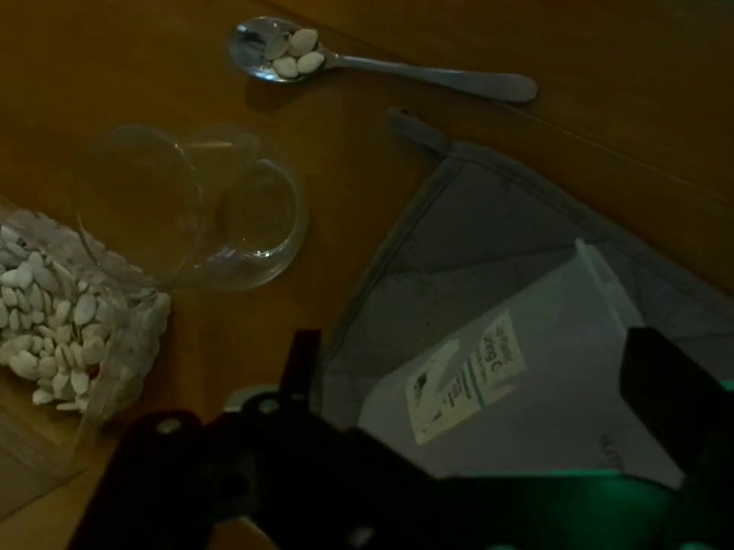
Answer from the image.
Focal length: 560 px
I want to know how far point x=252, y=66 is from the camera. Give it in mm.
It's 321 mm away.

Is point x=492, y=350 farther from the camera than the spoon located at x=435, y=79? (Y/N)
N

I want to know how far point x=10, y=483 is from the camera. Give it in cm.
It's 34.1 cm away.

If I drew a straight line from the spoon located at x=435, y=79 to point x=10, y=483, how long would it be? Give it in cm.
About 34.6 cm, straight-line.

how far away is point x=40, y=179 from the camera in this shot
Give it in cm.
Estimated at 40.6 cm.

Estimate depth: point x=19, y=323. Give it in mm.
Roughly 379 mm from the viewpoint.

